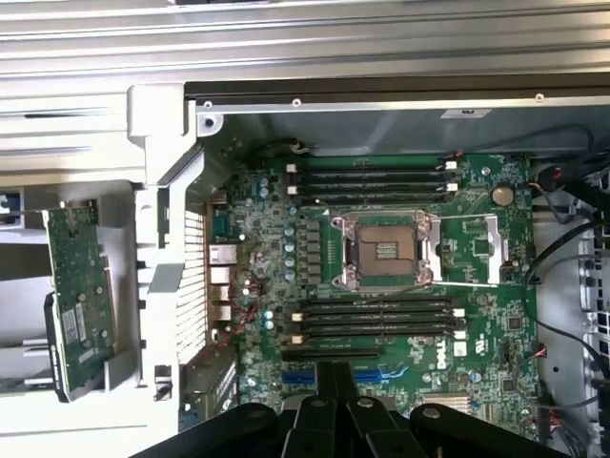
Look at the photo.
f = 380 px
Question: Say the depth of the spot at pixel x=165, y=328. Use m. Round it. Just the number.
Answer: 0.21

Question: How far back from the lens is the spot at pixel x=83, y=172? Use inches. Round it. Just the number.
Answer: 15

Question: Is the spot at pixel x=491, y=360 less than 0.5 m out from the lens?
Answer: yep

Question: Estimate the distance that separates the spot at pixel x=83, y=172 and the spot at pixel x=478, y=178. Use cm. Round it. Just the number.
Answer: 40

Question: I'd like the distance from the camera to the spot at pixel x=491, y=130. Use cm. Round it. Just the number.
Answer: 29

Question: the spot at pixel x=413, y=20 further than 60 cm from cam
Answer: nope

